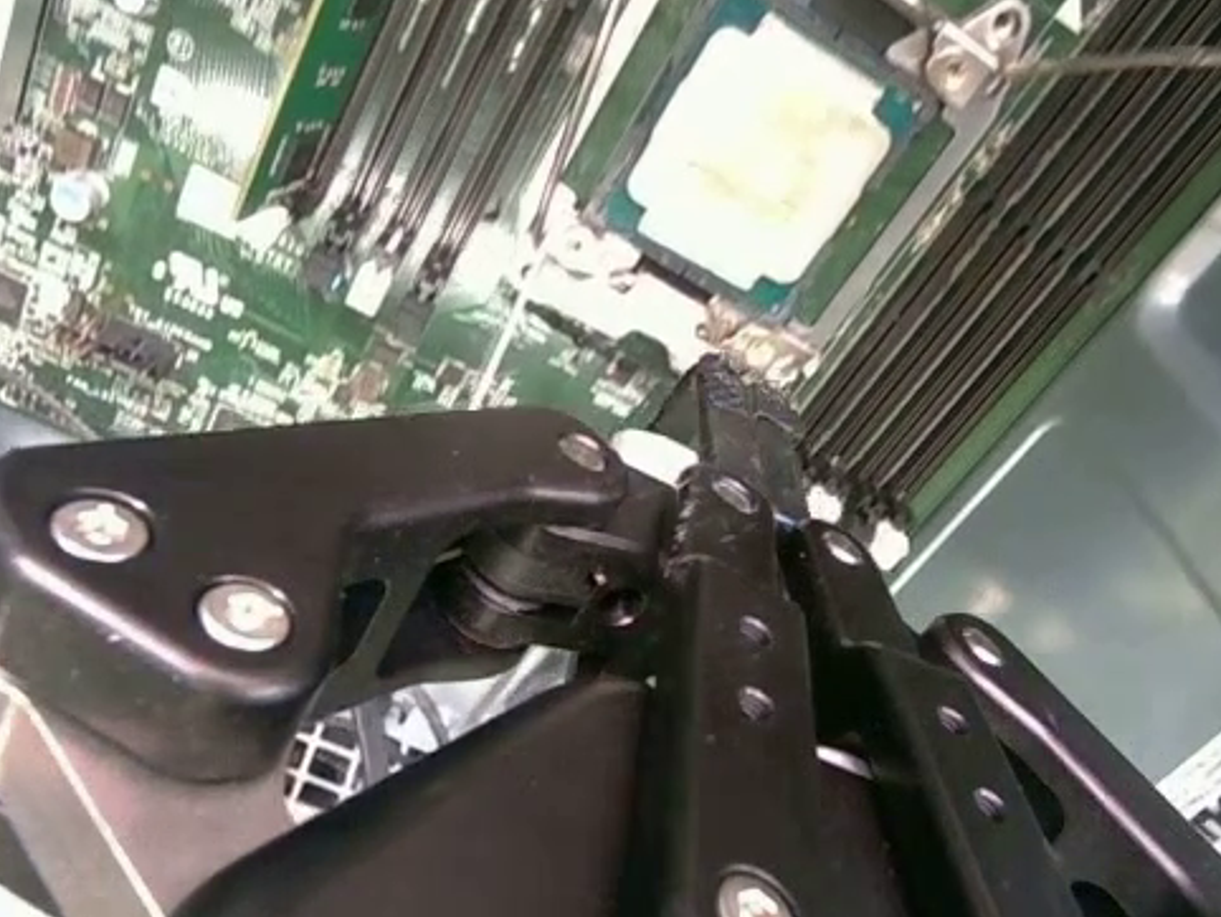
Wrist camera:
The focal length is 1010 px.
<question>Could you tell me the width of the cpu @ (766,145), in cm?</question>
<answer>4.4 cm</answer>
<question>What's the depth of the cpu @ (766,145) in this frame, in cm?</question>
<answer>I'd say 20.2 cm.</answer>
